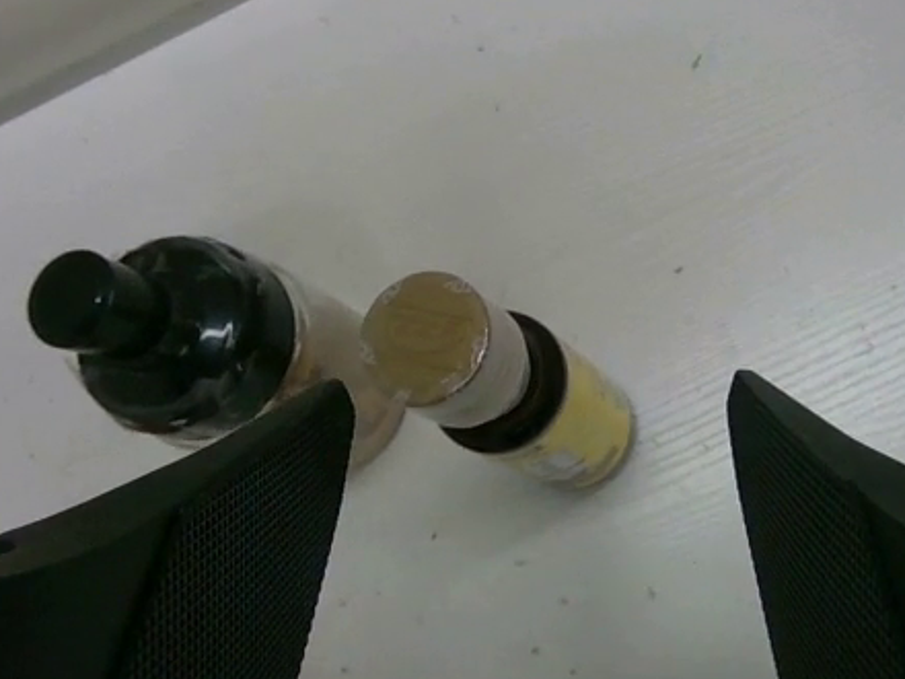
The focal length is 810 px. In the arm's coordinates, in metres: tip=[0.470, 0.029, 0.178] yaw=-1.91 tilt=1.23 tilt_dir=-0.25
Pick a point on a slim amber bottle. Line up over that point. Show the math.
Slim amber bottle: at (504, 389)
Going straight down, the gripper lands at: (655, 485)
Gap right in the picture ≈ -0.013 m
Gap up in the picture ≈ 0.006 m
Picture right, in the arm's axes = (cos(yaw), sin(yaw)) = (cos(-1.91), sin(-1.91)) = (-0.333, -0.943)
Picture up, in the arm's axes = (-sin(yaw), cos(yaw)) = (0.943, -0.333)
Move = gap right · picture right + gap up · picture up = -0.013 · (-0.333, -0.943) + 0.006 · (0.943, -0.333) = (0.010, 0.010) m
Target = tip + move = (0.470, 0.029) + (0.010, 0.010) = (0.480, 0.039) m
Length of the move = √(0.010² + 0.010²) = 0.014 m
Lined up already (within 0.02 m)? 0.014 < 0.02, so yes
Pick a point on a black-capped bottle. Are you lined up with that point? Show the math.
Black-capped bottle: at (182, 340)
Going straight down, the gripper lands at: (655, 485)
Gap right in the picture ≈ -0.109 m
Gap up in the picture ≈ 0.028 m
Picture right, in the arm's axes = (cos(yaw), sin(yaw)) = (cos(-1.91), sin(-1.91)) = (-0.333, -0.943)
Picture up, in the arm's axes = (-sin(yaw), cos(yaw)) = (0.943, -0.333)
Move = gap right · picture right + gap up · picture up = -0.109 · (-0.333, -0.943) + 0.028 · (0.943, -0.333) = (0.063, 0.093) m
Target = tip + move = (0.470, 0.029) + (0.063, 0.093) = (0.533, 0.122) m
Length of the move = √(0.063² + 0.093²) = 0.112 m
Lined up (within 0.02 m)? 0.112 ≥ 0.02, so no
